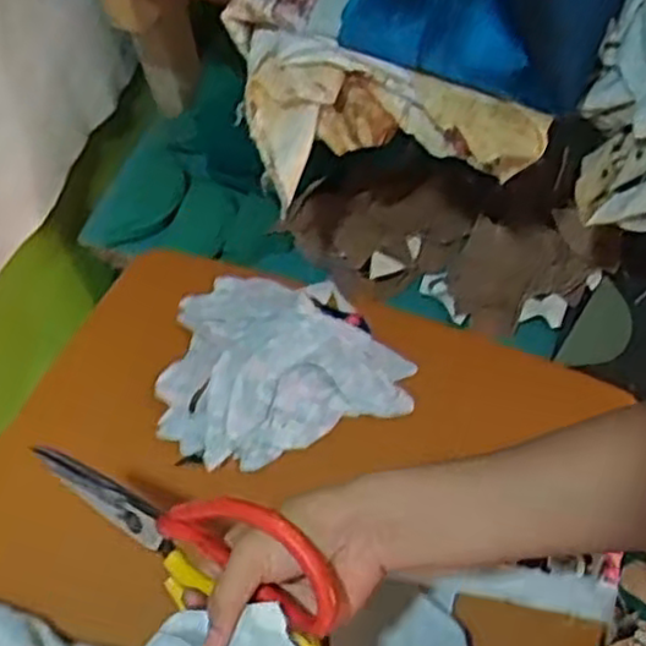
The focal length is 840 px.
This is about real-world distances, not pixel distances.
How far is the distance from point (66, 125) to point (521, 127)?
0.545m

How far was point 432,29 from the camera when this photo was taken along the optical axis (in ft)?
1.932

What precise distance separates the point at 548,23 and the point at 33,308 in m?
0.625

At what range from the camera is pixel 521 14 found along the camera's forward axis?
573 mm

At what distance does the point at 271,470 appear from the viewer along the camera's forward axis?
65.4cm

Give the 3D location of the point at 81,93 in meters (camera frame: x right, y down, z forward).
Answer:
(-0.254, -0.240, 0.952)

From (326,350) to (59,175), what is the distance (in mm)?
437

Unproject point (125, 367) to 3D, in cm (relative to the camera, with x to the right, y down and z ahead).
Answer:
(-16.0, 3.8, 70.5)

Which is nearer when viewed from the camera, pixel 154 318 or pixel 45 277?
pixel 154 318

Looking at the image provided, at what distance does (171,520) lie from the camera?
0.443m

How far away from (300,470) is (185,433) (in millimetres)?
95

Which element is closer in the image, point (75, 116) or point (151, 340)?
point (151, 340)

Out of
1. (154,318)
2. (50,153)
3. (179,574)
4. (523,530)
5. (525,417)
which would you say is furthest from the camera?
(50,153)

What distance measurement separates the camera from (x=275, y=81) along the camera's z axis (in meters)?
0.655

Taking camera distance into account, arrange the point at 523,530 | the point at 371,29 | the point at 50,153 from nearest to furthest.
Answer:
the point at 523,530 → the point at 371,29 → the point at 50,153

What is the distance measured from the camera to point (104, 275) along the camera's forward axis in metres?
1.026

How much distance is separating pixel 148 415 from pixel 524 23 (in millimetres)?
403

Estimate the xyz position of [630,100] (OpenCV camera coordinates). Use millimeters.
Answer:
(208, -149, 573)

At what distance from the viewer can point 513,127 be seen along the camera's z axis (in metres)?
0.594

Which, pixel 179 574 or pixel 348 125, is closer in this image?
pixel 179 574

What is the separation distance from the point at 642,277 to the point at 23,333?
0.647m

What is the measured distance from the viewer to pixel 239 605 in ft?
1.343

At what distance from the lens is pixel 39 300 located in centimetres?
96.1
